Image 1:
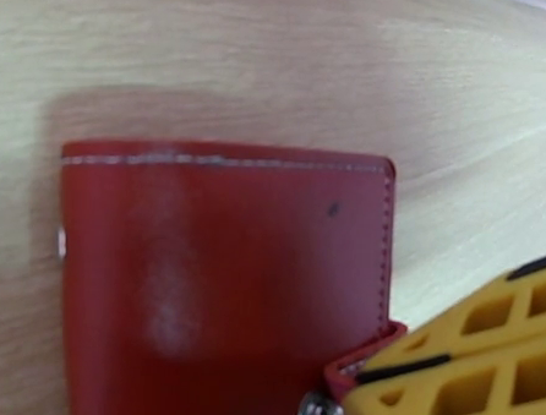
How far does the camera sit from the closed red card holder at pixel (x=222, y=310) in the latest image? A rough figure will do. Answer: 84 millimeters.
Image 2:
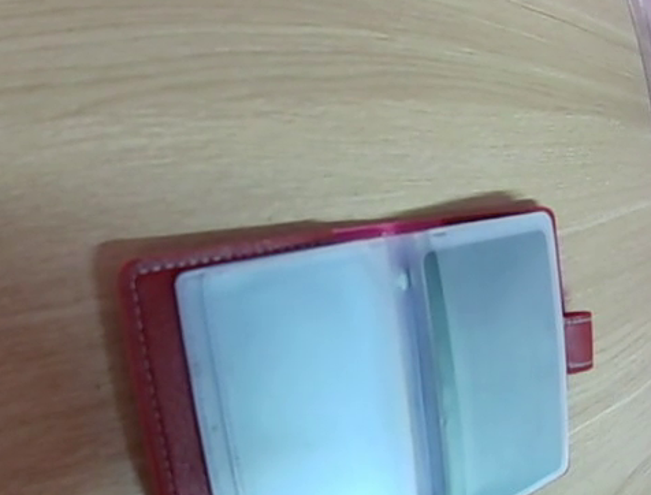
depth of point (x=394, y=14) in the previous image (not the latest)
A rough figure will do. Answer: 146 millimeters.
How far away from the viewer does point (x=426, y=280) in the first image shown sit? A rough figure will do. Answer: 151 millimeters.
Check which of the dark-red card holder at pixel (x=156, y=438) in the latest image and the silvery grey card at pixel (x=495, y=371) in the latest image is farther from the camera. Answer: The silvery grey card.
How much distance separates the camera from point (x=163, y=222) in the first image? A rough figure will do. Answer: 77 millimeters.
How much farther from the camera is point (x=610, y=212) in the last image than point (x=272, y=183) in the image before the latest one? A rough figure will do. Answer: 152 millimeters.
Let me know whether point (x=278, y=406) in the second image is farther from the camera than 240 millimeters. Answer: No.
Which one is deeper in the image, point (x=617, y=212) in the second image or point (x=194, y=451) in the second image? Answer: Point (x=617, y=212) in the second image.
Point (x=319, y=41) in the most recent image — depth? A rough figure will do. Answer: 160 millimeters.
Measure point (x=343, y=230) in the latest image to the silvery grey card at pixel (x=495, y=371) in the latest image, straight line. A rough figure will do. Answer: 66 millimeters.
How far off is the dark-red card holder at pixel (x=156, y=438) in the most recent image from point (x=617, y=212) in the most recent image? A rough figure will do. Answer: 226 millimeters.
